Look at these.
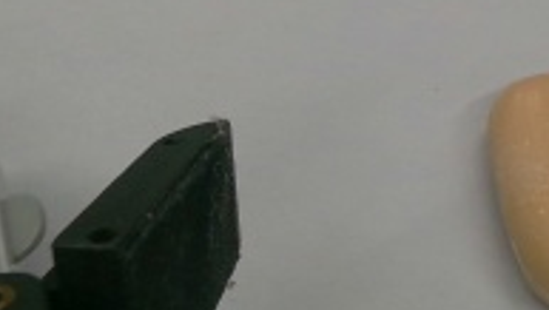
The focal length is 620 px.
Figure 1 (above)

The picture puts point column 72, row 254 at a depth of 6.9 centimeters.
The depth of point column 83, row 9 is 28.8 centimeters.
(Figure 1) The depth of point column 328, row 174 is 21.8 centimeters.
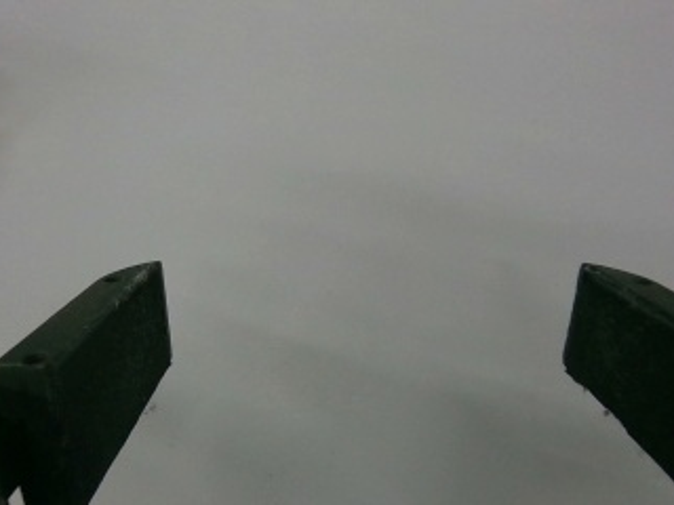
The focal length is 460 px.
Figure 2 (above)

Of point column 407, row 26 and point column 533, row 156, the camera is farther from point column 407, row 26.
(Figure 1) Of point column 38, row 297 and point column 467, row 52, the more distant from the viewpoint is point column 467, row 52.
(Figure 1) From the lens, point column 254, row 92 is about 24.6 centimeters away.
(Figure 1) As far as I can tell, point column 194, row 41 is 26.7 centimeters from the camera.
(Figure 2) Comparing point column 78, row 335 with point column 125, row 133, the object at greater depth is point column 125, row 133.
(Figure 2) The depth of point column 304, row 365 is 12.2 centimeters.
